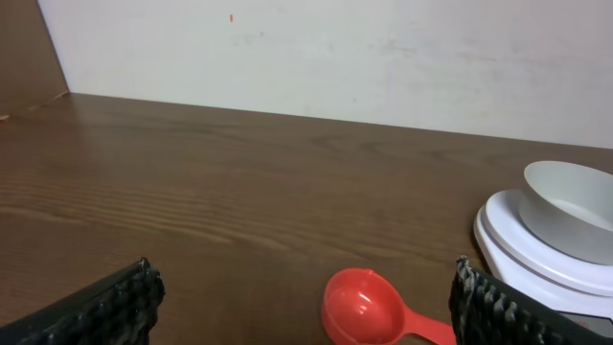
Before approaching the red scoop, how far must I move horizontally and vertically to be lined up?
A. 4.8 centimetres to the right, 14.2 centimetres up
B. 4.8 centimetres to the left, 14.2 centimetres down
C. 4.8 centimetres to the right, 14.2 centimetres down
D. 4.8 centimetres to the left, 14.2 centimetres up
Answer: C
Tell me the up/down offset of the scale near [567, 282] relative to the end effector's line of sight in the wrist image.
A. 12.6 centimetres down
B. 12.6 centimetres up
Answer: A
